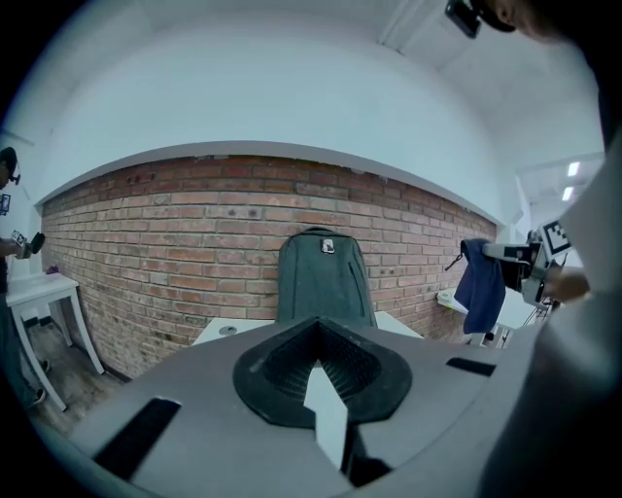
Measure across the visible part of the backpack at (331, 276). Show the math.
Actual size ≈ 26.8 cm
Edge pixels: (278, 273), (366, 278)
Apparent size = √((366 - 278)² + (278 - 273)²) = 88 px
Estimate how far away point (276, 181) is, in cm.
55.6
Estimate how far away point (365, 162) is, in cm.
51.3
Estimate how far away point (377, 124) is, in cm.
47.6
